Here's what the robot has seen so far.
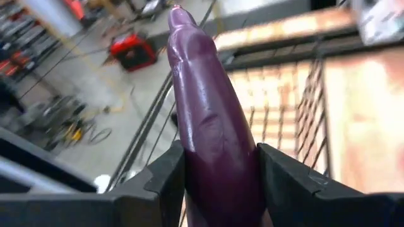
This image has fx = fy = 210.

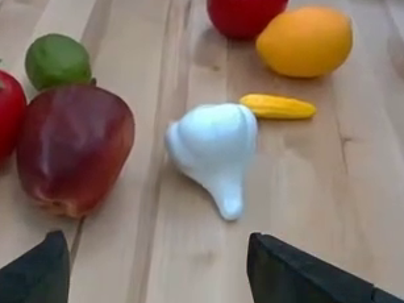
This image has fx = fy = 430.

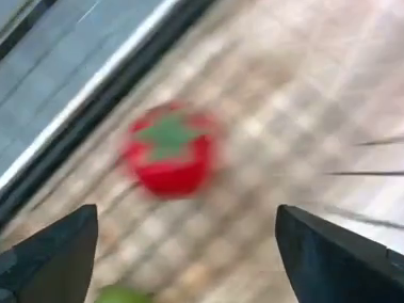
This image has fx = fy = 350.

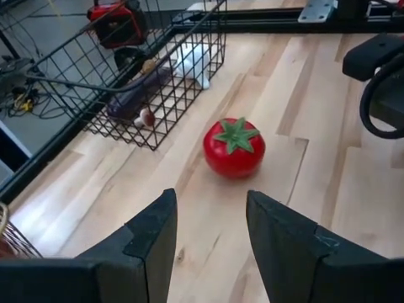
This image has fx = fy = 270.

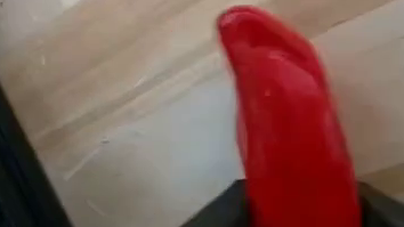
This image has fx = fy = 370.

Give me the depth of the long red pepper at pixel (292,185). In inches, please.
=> approximately 3.2in
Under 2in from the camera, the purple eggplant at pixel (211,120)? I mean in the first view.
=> no
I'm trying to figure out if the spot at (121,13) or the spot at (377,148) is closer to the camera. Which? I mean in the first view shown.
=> the spot at (377,148)
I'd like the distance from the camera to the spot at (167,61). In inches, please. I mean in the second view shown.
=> approximately 14.8in
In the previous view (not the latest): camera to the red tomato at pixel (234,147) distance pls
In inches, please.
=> approximately 11.4in
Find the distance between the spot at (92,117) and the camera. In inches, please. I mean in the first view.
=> approximately 92.1in
